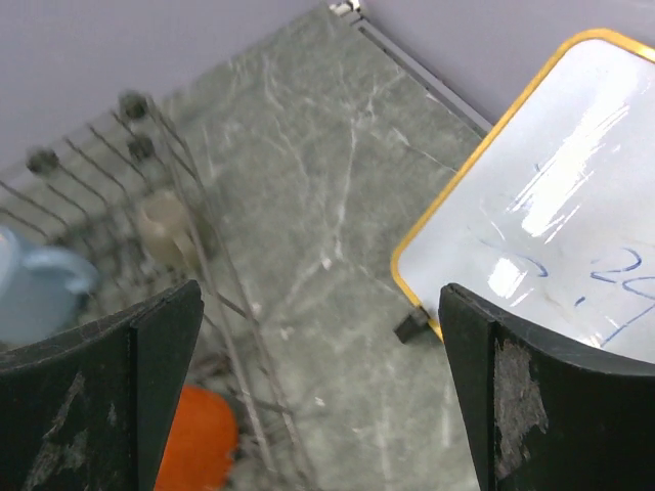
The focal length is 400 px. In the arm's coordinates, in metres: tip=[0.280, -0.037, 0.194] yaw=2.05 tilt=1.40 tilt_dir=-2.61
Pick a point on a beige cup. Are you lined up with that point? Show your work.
Beige cup: pixel (165, 222)
Where the gripper would land if lowered straight down: (402, 381)
Gap right in the image ≈ -0.204 m
Gap up in the image ≈ 0.145 m
Image right, in the arm's axes = (cos(yaw), sin(yaw)) = (cos(2.05), sin(2.05)) = (-0.461, 0.887)
Image up, in the arm's axes = (-sin(yaw), cos(yaw)) = (-0.887, -0.461)
Move = gap right × image right + gap up × image up = -0.204 × (-0.461, 0.887) + 0.145 × (-0.887, -0.461) = (-0.035, -0.248) m
Target = tip + move = (0.280, -0.037) + (-0.035, -0.248) = (0.245, -0.285) m
Length of the move = √((-0.035)² + (-0.248)²) = 0.250 m
Lined up (within 0.02 m)? 0.250 ≥ 0.02, so no
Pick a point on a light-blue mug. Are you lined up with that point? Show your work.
Light-blue mug: pixel (44, 280)
Where the gripper would land if lowered straight down: (402, 381)
Gap right in the image ≈ -0.324 m
Gap up in the image ≈ 0.096 m
Image right, in the arm's axes = (cos(yaw), sin(yaw)) = (cos(2.05), sin(2.05)) = (-0.461, 0.887)
Image up, in the arm's axes = (-sin(yaw), cos(yaw)) = (-0.887, -0.461)
Move = gap right × image right + gap up × image up = -0.324 × (-0.461, 0.887) + 0.096 × (-0.887, -0.461) = (0.064, -0.332) m
Target = tip + move = (0.280, -0.037) + (0.064, -0.332) = (0.344, -0.369) m
Length of the move = √(0.064² + (-0.332)²) = 0.338 m
Lined up (within 0.02 m)? 0.338 ≥ 0.02, so no
